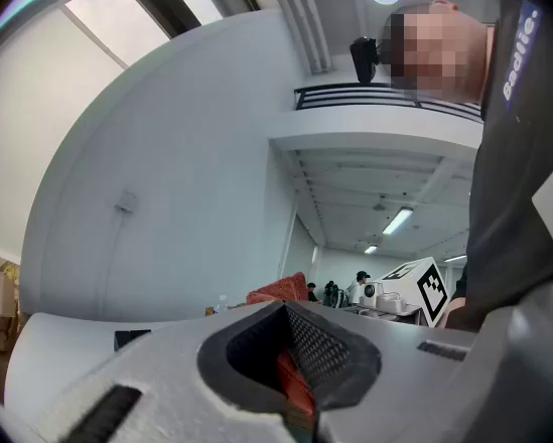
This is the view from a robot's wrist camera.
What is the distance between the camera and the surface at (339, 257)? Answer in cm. 481.5
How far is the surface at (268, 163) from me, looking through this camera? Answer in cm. 155.7
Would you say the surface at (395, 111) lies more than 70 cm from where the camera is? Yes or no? Yes
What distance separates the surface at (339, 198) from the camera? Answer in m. 2.612
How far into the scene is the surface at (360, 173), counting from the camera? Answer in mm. 1910
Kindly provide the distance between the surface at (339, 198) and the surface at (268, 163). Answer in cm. 163.6
